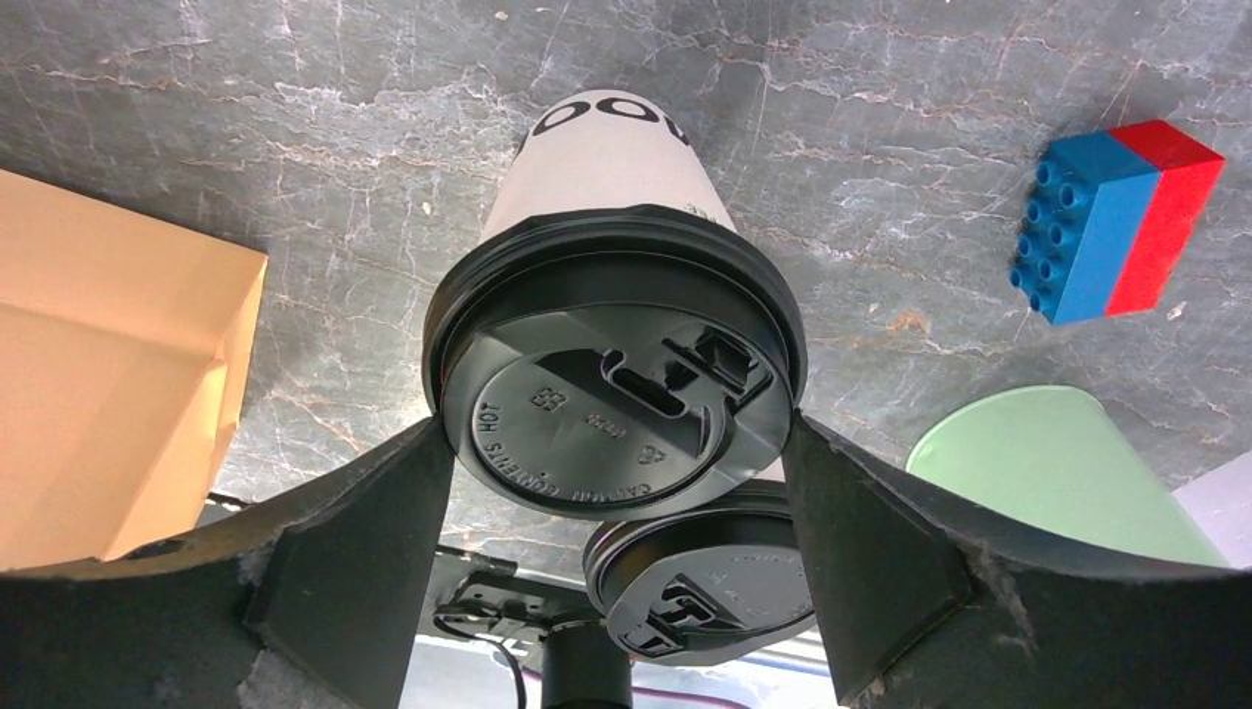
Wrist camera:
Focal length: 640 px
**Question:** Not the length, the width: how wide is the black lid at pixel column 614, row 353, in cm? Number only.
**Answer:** 8.2

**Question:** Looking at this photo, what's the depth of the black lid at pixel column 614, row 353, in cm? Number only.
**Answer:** 12.9

